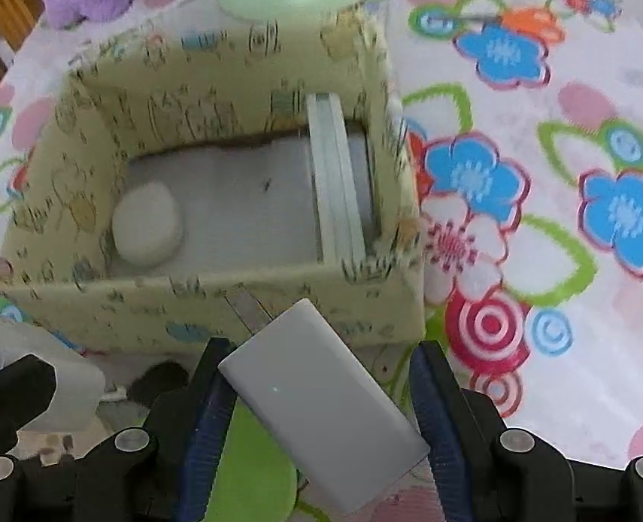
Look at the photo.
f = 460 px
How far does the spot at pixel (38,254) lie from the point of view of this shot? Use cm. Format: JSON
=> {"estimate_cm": 21.4}
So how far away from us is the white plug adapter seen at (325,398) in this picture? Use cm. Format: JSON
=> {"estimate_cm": 9.8}
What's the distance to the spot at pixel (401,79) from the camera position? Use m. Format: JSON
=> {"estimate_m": 0.342}
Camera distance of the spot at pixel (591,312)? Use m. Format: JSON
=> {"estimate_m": 0.246}
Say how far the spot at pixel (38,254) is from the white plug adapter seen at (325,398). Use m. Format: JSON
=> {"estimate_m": 0.193}
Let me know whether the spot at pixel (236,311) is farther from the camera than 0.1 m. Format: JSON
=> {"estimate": true}
